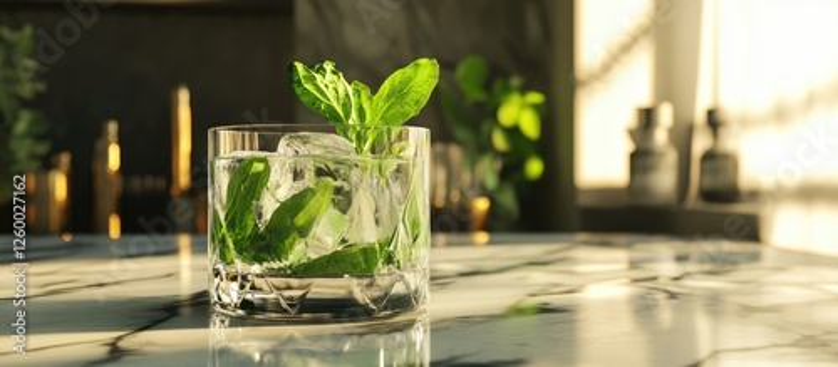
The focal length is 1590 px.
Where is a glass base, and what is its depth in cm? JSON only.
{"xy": [317, 297], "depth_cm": 60.6}
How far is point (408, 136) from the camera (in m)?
0.626
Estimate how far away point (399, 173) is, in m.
0.624
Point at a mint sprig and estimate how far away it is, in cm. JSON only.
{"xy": [362, 99], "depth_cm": 64.4}
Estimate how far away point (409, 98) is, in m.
0.641
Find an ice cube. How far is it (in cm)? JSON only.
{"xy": [314, 144], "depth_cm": 61.0}
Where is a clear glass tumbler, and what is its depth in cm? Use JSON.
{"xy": [319, 222], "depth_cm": 59.6}
